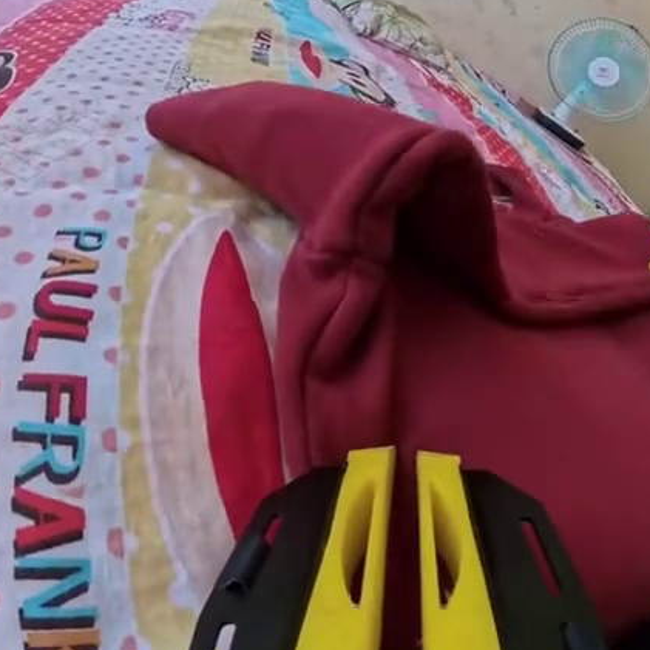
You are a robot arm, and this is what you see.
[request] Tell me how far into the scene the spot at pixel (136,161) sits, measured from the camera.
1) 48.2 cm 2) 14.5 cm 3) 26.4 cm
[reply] 3)
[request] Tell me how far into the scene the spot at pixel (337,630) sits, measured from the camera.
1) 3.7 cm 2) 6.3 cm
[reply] 2)
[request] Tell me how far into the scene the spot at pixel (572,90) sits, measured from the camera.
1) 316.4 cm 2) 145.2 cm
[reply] 2)
